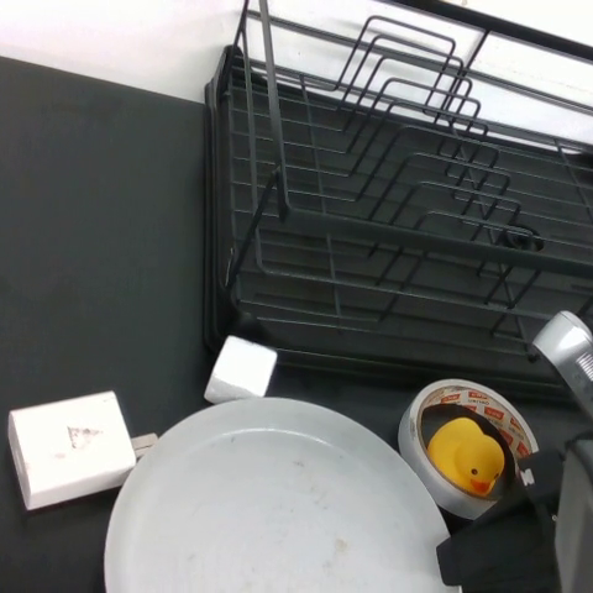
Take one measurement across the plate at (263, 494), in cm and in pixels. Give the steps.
True size ≈ 18.1 cm
Edge pixels: (119, 495), (429, 495)
Size in pixels = 429 − 119 = 310 px
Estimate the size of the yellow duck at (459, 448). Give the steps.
True size ≈ 5.0 cm
Edge pixels: (438, 429), (495, 481)
Size in pixels = √((495 − 438)² + (481 − 429)²) = 77 px
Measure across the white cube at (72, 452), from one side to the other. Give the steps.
True size ≈ 5.1 cm
Edge pixels: (60, 402), (83, 494)
Size in pixels = √((83 − 60)² + (494 − 402)²) = 95 px
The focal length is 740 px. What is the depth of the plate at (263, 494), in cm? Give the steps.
Depth = focal length × true size ÷ size in pixels = 740 × 18.1 ÷ 310 = 43.2 cm
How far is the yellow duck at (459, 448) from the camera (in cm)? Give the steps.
Depth = focal length × true size ÷ size in pixels = 740 × 5.0 ÷ 77 = 48.1 cm
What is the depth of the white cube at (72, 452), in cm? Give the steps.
Depth = focal length × true size ÷ size in pixels = 740 × 5.1 ÷ 95 = 39.7 cm
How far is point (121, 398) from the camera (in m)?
0.445
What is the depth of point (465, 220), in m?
0.648
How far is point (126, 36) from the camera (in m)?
0.659
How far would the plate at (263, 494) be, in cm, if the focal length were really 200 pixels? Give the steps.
Depth = focal length × true size ÷ size in pixels = 200 × 18.1 ÷ 310 = 11.7 cm
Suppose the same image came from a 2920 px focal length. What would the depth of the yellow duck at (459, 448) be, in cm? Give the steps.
Depth = focal length × true size ÷ size in pixels = 2920 × 5.0 ÷ 77 = 189.6 cm
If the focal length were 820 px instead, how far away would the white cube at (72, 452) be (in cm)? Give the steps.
Depth = focal length × true size ÷ size in pixels = 820 × 5.1 ÷ 95 = 44.0 cm
